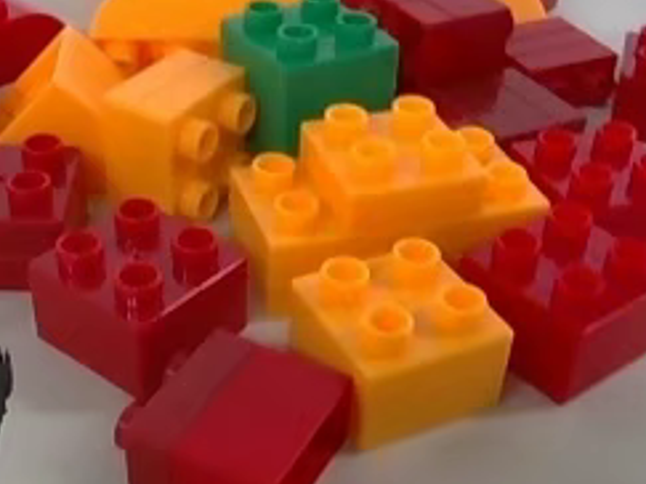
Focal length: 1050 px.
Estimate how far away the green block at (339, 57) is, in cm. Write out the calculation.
Actual span ~ 3.4 cm
Edge pixels: (251, 85), (394, 41)
Apparent span = sqrt((394 - 251)**2 + (85 - 41)**2) = 150 px
Depth = focal length * actual span / apparent span = 1050 * 3.4 / 150 = 23.8 cm
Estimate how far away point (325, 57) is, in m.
0.23
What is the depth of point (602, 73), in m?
0.29
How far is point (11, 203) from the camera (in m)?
0.21
